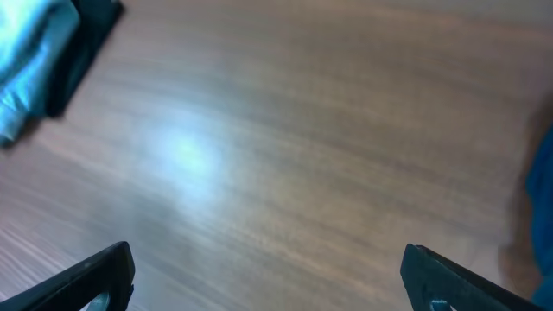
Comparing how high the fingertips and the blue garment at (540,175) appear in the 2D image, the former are lower.
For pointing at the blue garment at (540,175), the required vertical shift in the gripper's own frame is down.
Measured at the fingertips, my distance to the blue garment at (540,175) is 343 millimetres.
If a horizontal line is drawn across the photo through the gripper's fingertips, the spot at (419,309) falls below it.
